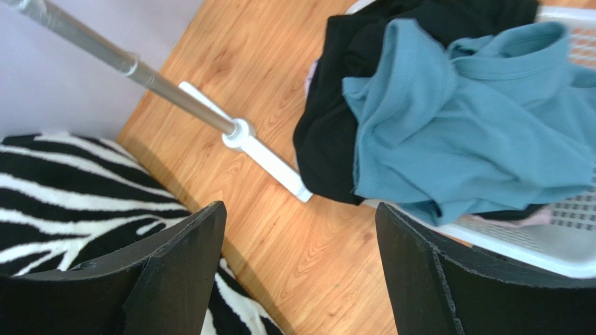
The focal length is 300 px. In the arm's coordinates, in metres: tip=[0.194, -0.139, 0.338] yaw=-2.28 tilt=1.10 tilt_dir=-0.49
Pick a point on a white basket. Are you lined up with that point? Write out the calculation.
White basket: pixel (555, 247)
Where the gripper would land if it went straight down: (388, 221)
Offset right in the picture ~ 0.182 m
Offset up in the picture ~ -0.028 m
Picture right, in the arm's axes = (cos(yaw), sin(yaw)) = (cos(-2.28), sin(-2.28)) = (-0.651, -0.759)
Picture up, in the arm's axes = (-sin(yaw), cos(yaw)) = (0.759, -0.651)
Move = offset right * picture right + offset up * picture up = 0.182 * (-0.651, -0.759) + (-0.028) * (0.759, -0.651) = (-0.140, -0.120) m
New position = tip + move = (0.194, -0.139) + (-0.140, -0.120) = (0.054, -0.259) m
Distance to move = sqrt((-0.140)**2 + (-0.120)**2) = 0.184 m
Lined up (within 0.02 m)? 0.184 >= 0.02, so no
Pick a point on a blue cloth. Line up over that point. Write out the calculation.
Blue cloth: pixel (475, 110)
Where the gripper would land if it went straight down: (388, 221)
Offset right in the picture ~ 0.103 m
Offset up in the picture ~ 0.099 m
Picture right, in the arm's axes = (cos(yaw), sin(yaw)) = (cos(-2.28), sin(-2.28)) = (-0.651, -0.759)
Picture up, in the arm's axes = (-sin(yaw), cos(yaw)) = (0.759, -0.651)
Move = offset right * picture right + offset up * picture up = 0.103 * (-0.651, -0.759) + 0.099 * (0.759, -0.651) = (0.008, -0.143) m
New position = tip + move = (0.194, -0.139) + (0.008, -0.143) = (0.202, -0.282) m
Distance to move = sqrt(0.008**2 + (-0.143)**2) = 0.143 m
Lined up before moving (within 0.02 m)? 0.143 >= 0.02, so no
